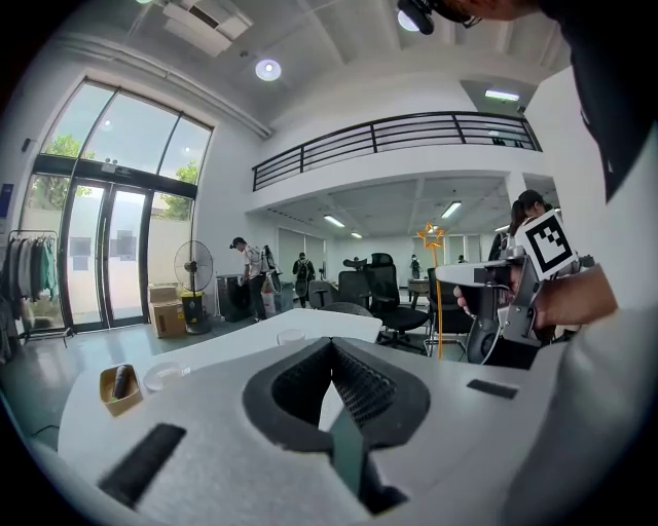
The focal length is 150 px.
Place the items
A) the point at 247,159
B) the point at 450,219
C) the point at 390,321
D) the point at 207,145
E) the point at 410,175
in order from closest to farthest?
the point at 390,321 → the point at 410,175 → the point at 207,145 → the point at 247,159 → the point at 450,219

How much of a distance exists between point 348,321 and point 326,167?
281.6 cm

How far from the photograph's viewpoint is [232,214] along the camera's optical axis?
339.9 cm

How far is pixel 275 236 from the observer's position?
4749 mm

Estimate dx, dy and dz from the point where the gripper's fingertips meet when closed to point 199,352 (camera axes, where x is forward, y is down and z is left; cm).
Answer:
(35.3, 31.3, 52.5)

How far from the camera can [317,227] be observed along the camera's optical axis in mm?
6751

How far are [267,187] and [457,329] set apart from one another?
4.296 meters

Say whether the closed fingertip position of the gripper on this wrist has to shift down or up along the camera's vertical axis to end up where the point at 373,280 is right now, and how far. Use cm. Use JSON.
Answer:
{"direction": "down", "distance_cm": 18.1}

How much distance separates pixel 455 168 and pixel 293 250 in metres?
5.210

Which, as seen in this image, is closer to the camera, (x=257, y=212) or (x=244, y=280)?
(x=244, y=280)

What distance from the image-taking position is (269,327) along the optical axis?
0.785 metres

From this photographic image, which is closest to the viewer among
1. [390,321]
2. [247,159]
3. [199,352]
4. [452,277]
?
[452,277]

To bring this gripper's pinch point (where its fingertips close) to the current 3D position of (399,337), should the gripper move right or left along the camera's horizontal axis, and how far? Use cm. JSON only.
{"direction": "right", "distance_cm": 89.1}

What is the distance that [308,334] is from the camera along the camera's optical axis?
72.1 centimetres

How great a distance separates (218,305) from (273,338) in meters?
2.804

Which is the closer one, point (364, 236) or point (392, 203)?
point (392, 203)

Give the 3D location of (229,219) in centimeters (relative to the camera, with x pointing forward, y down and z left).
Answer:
(333.8, -104.1, 240.9)

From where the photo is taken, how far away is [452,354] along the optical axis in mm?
1425

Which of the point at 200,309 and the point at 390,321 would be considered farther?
the point at 200,309

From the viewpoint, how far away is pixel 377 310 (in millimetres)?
1600

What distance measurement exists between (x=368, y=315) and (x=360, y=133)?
332.3cm

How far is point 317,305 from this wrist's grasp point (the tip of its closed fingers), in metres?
2.108

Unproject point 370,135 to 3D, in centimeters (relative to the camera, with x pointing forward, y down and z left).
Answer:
(250.7, -251.3, -82.5)

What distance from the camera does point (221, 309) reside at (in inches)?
103.70

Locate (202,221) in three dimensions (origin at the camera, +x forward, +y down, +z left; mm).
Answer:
(2728, -872, 2714)

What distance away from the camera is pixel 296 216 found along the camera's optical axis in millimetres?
5294

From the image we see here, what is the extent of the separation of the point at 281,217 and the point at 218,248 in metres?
2.425
